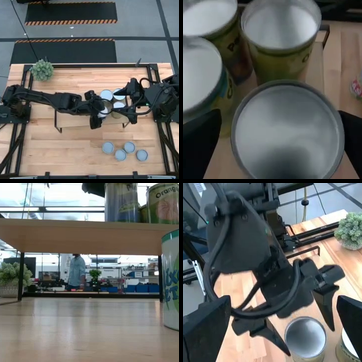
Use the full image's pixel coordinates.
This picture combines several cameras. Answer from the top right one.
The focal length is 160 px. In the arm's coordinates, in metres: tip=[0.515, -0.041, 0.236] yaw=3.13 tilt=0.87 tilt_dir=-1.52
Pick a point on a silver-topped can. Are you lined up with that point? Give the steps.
Silver-topped can: pixel (286, 130)
Where the gripper would land, going straight down: (281, 119)
Offset right in the picture ≈ 0.002 m
Offset up in the picture ≈ -0.011 m
Picture right, in the arm's axes = (cos(yaw), sin(yaw)) = (cos(3.13), sin(3.13)) = (-1.000, 0.012)
Picture up, in the arm's axes = (-sin(yaw), cos(yaw)) = (-0.012, -1.000)
Move = offset right × picture right + offset up × picture up = 0.002 × (-1.000, 0.012) + (-0.011) × (-0.012, -1.000) = (-0.002, 0.011) m
Goal = tip + move = (0.515, -0.041) + (-0.002, 0.011) = (0.513, -0.030) m
Length of the move = √((-0.002)² + 0.011²) = 0.011 m
Lined up (within 0.02 m)? 0.011 < 0.02, so yes
